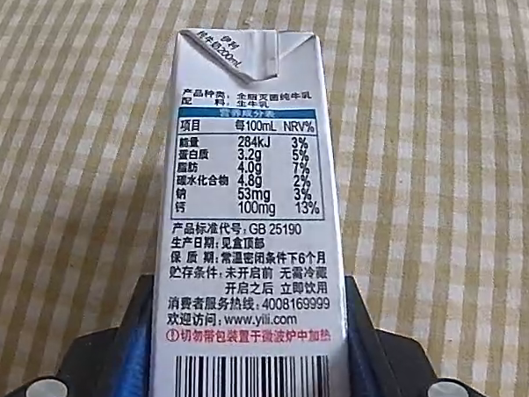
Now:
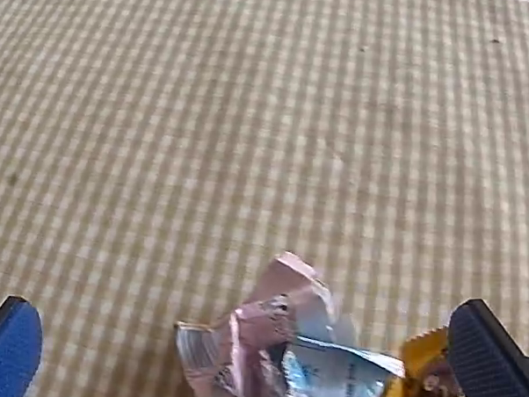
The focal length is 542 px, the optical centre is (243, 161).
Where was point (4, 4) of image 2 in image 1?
out of view
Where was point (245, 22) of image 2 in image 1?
out of view
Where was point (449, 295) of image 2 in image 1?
out of view
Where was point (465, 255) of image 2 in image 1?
hidden
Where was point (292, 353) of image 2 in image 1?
out of view
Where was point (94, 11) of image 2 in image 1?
out of view
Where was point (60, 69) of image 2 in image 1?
out of view
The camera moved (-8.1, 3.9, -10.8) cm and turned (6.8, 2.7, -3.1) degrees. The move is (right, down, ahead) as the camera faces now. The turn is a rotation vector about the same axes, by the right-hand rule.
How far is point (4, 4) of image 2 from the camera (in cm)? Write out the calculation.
Match in image 1: out of view, so can't triangulate
Depth ≈ 36.7 cm
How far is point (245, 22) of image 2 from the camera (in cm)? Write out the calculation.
Match in image 1: out of view, so can't triangulate
Depth ≈ 34.3 cm
